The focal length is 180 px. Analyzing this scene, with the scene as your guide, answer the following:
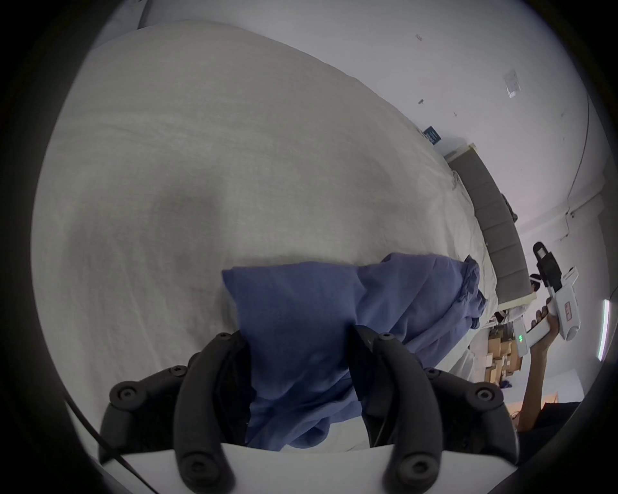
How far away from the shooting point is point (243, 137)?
144mm

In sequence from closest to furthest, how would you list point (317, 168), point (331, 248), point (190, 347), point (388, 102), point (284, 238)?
point (190, 347), point (284, 238), point (331, 248), point (317, 168), point (388, 102)

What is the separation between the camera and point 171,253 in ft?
0.299

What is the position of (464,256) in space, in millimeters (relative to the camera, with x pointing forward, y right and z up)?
(485, 541, -31)

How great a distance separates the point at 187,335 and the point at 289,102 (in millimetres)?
286

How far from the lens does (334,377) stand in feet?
0.345

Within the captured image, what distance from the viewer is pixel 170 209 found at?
0.318 feet

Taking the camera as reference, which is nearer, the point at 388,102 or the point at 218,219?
the point at 218,219

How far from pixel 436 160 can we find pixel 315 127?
3.061ft

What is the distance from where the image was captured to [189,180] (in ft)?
0.357

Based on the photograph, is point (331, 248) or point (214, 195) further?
point (331, 248)

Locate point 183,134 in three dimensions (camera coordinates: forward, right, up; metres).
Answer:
(0.113, -0.109, 0.098)

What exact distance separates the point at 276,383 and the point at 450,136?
1682mm

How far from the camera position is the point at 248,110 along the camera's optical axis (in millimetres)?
159

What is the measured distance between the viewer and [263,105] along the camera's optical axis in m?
0.172

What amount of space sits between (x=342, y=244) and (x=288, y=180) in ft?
0.253

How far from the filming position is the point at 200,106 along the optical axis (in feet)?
0.417

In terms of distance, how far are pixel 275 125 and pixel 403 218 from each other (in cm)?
22.3

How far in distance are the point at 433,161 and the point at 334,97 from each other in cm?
65.6

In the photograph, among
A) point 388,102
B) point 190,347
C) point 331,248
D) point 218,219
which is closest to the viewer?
point 190,347

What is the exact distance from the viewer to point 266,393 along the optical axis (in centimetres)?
8.7

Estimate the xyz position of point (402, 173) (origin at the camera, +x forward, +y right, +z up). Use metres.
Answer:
(0.331, 0.195, 0.155)
